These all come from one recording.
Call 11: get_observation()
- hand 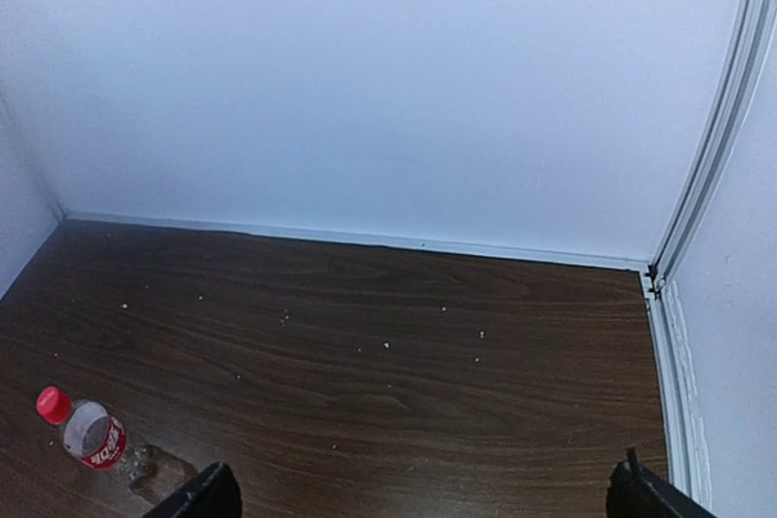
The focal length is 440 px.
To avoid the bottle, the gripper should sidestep right.
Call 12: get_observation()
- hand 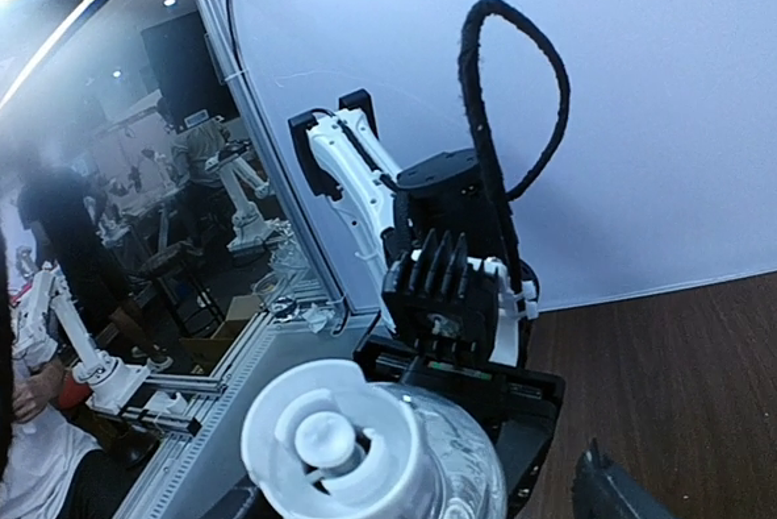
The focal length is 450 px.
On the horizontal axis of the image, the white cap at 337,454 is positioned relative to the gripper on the left.
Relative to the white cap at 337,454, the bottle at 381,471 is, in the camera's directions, 0.3 inches right, 0.1 inches down and 0.0 inches back.
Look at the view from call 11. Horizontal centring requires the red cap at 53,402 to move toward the right.
